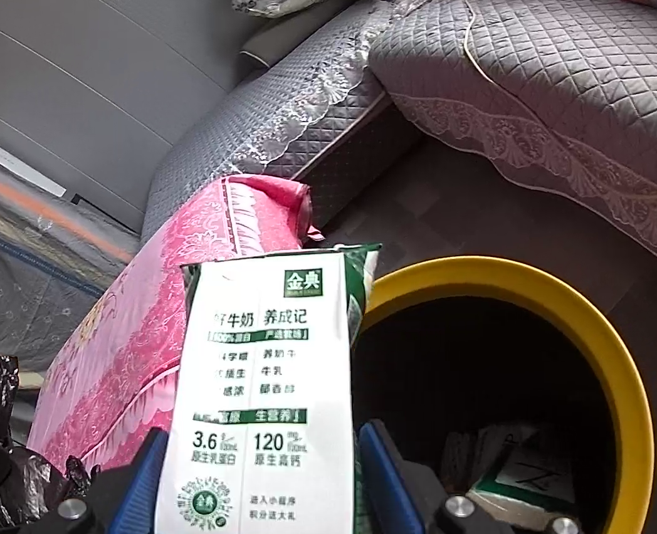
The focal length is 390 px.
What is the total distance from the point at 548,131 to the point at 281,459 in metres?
0.629

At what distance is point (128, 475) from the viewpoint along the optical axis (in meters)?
0.077

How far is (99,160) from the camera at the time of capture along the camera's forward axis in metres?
1.722

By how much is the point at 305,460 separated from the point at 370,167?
117.2 centimetres

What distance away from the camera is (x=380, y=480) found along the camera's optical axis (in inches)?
3.61

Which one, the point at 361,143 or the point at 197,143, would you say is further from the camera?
the point at 197,143

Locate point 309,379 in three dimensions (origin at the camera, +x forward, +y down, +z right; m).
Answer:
(0.109, 0.033, -0.005)

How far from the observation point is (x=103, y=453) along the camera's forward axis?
36.2cm

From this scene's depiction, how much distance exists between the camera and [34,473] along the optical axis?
0.394ft

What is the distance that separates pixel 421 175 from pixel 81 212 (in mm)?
1422

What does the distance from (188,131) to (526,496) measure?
2.041 meters

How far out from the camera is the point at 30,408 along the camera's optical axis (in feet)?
5.328

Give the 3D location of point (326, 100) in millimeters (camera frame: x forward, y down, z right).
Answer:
(1023, -473, 11)

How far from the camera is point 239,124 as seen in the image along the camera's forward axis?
1.250 m

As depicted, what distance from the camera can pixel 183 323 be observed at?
401 mm

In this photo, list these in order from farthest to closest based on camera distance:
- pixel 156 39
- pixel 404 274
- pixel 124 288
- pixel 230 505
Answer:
pixel 156 39 → pixel 124 288 → pixel 404 274 → pixel 230 505

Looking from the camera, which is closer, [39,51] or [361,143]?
[361,143]

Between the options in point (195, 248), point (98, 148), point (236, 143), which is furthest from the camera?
point (98, 148)

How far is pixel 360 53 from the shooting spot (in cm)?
99.6

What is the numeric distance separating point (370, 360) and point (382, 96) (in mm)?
937

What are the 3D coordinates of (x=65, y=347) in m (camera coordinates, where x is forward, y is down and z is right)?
(0.734, 0.169, -0.611)

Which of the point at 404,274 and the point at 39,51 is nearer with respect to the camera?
the point at 404,274

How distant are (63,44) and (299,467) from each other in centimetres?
214.1
